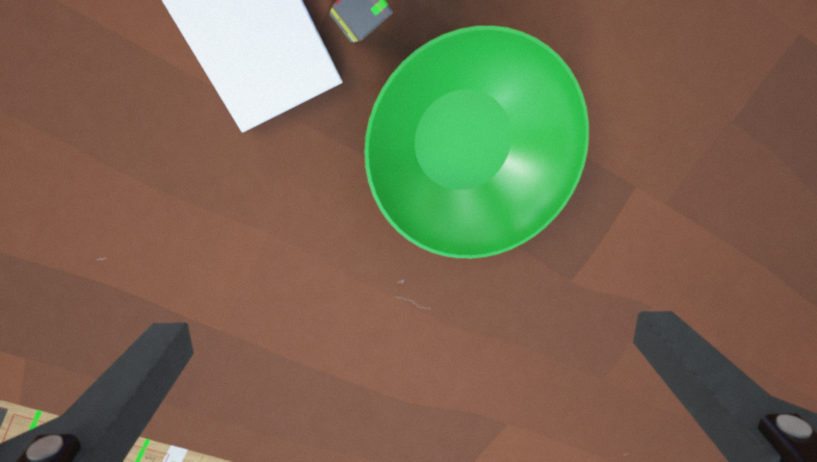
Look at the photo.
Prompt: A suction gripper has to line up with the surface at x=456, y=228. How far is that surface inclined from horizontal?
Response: 45 degrees

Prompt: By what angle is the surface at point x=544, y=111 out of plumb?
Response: 47 degrees

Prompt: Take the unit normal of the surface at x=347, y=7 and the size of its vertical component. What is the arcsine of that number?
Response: 89 degrees

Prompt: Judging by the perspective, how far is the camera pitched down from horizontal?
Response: 67 degrees

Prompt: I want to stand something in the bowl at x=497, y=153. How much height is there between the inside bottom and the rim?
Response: 0.026 metres

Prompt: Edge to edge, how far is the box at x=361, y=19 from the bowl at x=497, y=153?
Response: 0.017 metres

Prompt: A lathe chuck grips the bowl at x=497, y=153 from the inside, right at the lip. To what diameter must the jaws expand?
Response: 0.098 metres

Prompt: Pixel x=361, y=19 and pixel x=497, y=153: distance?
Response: 0.103 metres

